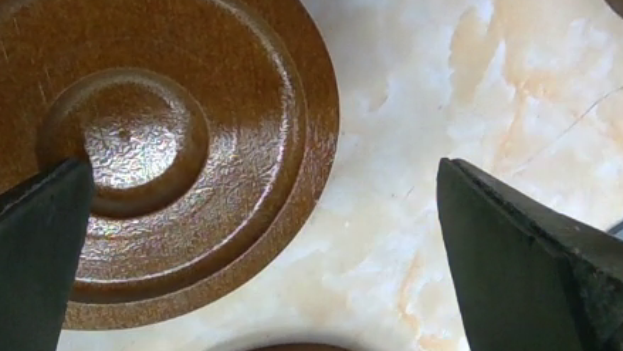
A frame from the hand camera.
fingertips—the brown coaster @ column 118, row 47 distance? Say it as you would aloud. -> Four centimetres.
